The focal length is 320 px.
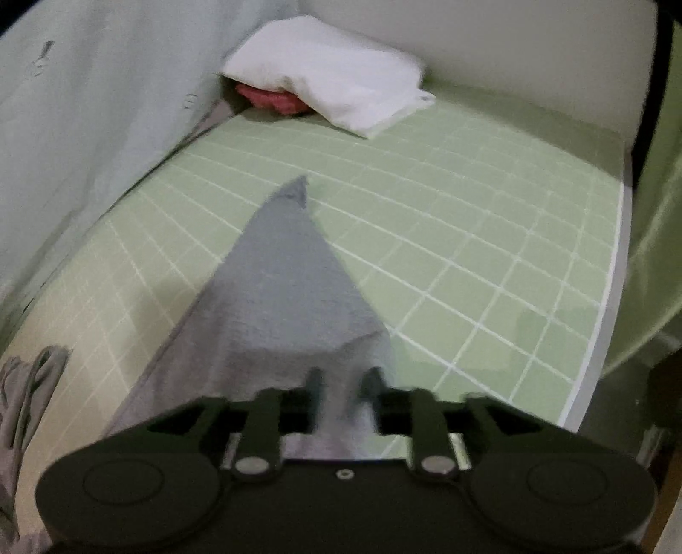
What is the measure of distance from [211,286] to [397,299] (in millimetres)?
164

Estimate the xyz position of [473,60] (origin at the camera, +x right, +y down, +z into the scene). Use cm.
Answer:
(21.5, -40.4, 41.5)

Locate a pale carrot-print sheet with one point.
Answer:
(85,128)

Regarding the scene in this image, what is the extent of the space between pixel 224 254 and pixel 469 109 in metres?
0.406

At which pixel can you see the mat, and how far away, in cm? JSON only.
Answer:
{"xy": [469, 239], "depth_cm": 25.6}

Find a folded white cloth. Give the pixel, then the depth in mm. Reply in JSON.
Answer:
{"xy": [333, 90], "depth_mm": 388}

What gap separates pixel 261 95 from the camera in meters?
0.452

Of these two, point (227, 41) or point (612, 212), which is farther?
point (227, 41)

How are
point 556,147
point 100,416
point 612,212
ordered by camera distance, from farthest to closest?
point 556,147, point 612,212, point 100,416

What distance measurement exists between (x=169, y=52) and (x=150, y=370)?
0.496 m

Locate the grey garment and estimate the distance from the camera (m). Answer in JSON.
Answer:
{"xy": [281, 273], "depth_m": 0.262}

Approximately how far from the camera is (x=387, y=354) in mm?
204

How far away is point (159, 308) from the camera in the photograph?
0.876ft

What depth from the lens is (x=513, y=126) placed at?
36.2 cm

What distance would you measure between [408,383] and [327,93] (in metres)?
0.400

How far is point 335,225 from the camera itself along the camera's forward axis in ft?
0.948

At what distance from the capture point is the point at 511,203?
27.4cm

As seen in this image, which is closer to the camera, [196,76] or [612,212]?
[612,212]

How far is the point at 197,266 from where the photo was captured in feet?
0.952

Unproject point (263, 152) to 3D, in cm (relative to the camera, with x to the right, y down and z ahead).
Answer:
(-12.2, -20.1, 41.3)

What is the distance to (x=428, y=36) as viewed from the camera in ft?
1.386
